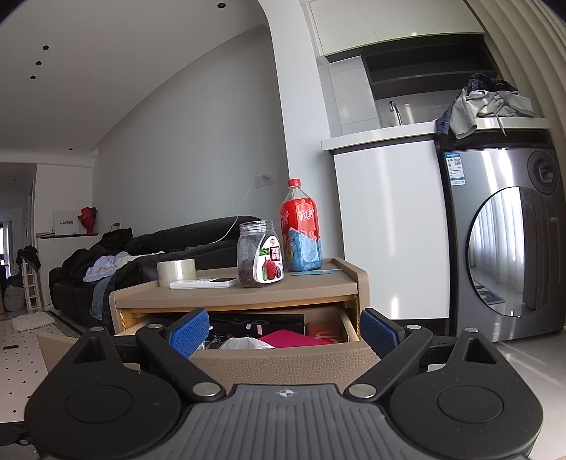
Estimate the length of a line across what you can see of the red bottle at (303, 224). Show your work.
Actual size ≈ 8.4 cm
Endpoints: (281, 226), (318, 223)
Apparent size = sqrt((318 - 281)^2 + (226 - 223)^2) = 37 px
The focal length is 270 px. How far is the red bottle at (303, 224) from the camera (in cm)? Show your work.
Depth = focal length * actual size / apparent size = 270 * 8.4 / 37 = 61.3 cm
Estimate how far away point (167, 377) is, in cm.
6.3
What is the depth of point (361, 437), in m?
0.040
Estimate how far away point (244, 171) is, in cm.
204.0
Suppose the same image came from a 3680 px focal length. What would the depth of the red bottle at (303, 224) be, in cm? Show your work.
Depth = focal length * actual size / apparent size = 3680 * 8.4 / 37 = 835.5 cm
